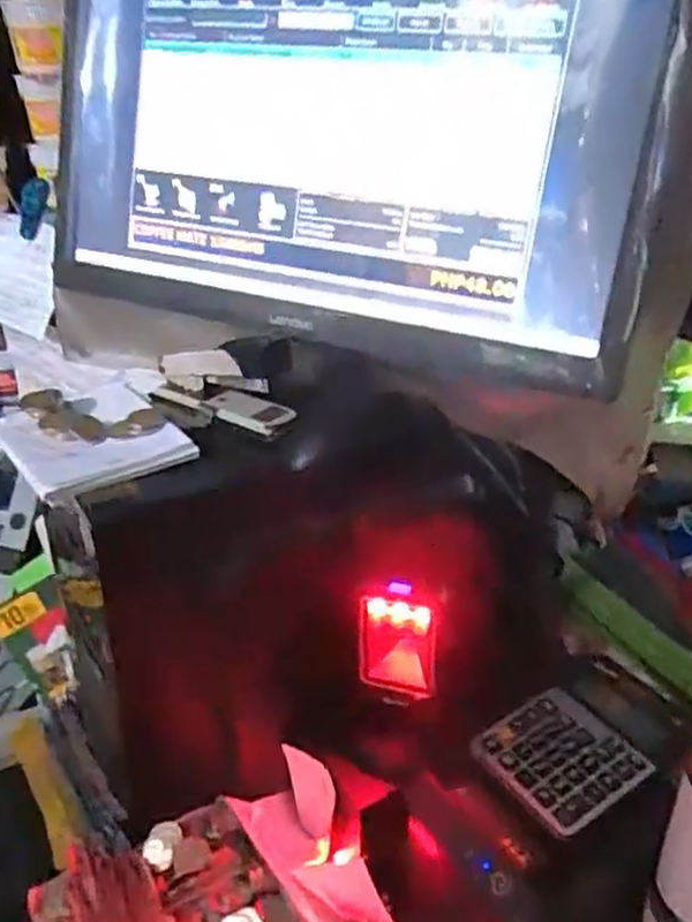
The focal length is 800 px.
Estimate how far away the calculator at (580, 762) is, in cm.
60.5
